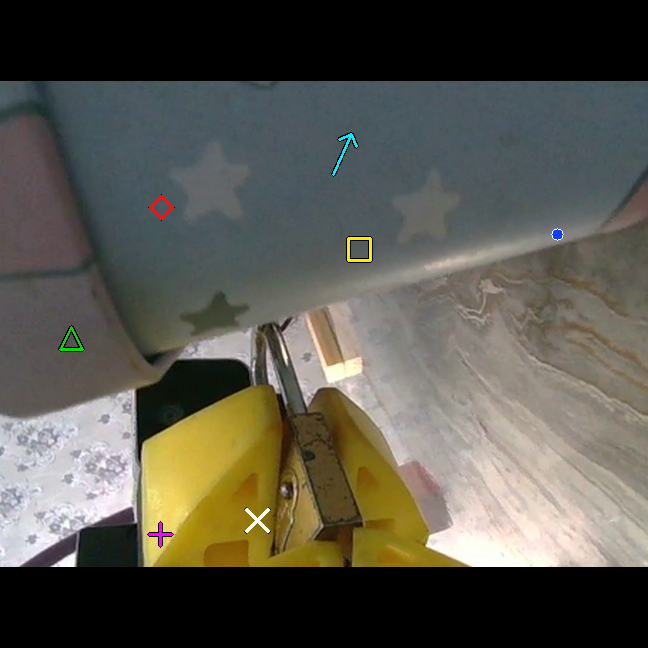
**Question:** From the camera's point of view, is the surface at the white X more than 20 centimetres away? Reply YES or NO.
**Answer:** NO

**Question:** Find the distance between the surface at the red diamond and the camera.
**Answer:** 5.5 centimetres

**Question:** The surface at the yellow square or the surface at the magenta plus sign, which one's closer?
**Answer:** the surface at the yellow square

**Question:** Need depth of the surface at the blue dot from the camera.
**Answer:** 6.3 centimetres

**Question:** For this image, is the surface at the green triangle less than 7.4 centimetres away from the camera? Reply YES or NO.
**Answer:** YES

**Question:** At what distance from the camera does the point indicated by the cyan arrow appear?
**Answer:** 5.4 centimetres

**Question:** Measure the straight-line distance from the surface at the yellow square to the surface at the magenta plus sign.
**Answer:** 7.7 centimetres

